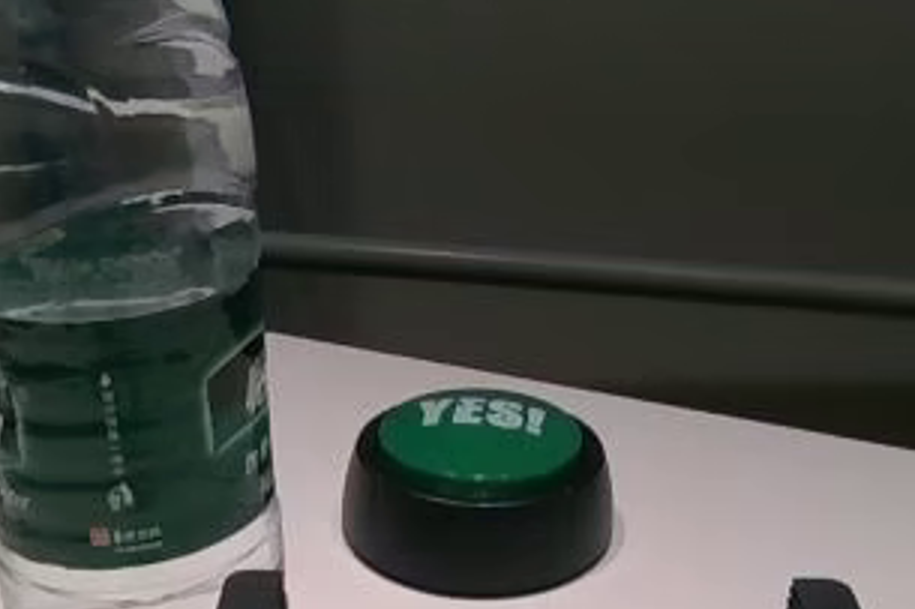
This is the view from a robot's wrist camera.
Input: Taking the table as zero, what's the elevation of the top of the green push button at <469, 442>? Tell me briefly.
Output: It reaches 3.9 cm.
